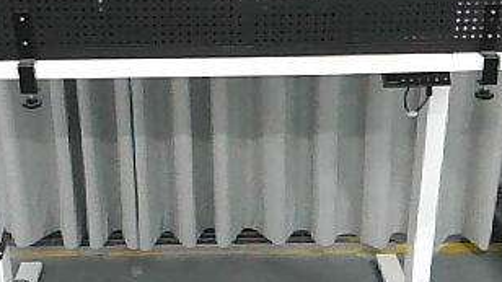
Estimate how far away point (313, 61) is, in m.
1.501
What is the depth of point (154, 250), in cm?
240.3
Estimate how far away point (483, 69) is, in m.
1.506
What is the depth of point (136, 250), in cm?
242.0
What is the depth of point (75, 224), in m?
2.393
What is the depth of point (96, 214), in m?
2.366
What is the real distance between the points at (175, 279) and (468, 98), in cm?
101.1
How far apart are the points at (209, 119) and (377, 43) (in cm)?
89.9
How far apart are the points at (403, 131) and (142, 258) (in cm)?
86.8
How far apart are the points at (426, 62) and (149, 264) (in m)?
1.222
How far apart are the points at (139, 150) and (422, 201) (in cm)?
82.7
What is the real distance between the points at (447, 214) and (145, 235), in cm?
91.6
